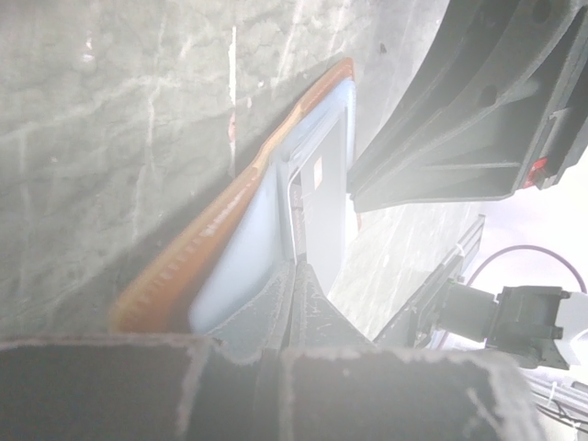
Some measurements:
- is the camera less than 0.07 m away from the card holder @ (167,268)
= no
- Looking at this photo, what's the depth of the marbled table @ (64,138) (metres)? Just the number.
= 0.097
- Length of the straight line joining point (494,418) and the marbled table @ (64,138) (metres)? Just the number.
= 0.104
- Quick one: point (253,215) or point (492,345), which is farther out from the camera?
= point (492,345)
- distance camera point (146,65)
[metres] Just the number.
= 0.110
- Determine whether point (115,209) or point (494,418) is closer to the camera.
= point (494,418)
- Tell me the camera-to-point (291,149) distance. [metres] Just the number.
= 0.142
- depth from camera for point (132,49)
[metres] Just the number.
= 0.106
